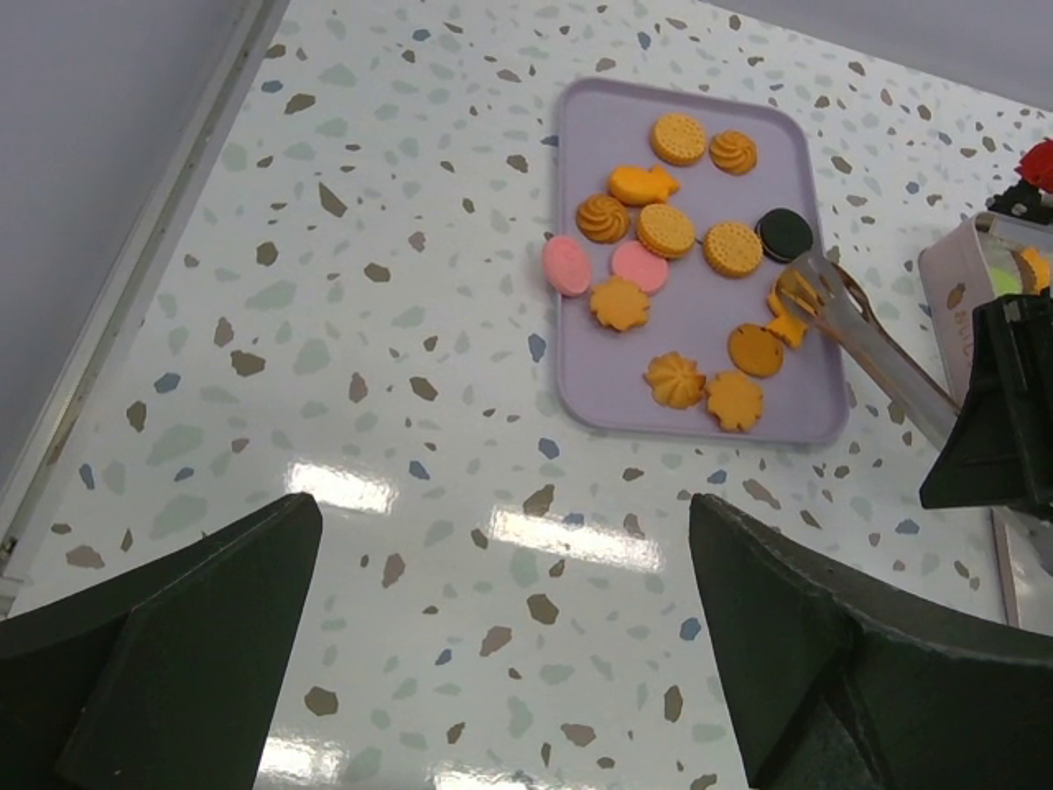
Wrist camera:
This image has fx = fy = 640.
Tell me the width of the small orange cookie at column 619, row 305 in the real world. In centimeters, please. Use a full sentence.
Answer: A gripper closing on the small orange cookie at column 619, row 305 needs an opening of about 4.2cm.
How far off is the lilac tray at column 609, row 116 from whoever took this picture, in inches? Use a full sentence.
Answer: Along the camera's viewing axis, the lilac tray at column 609, row 116 is 21.2in out.
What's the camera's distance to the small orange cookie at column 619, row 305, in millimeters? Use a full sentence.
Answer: Relative to the camera, the small orange cookie at column 619, row 305 sits at a depth of 458mm.
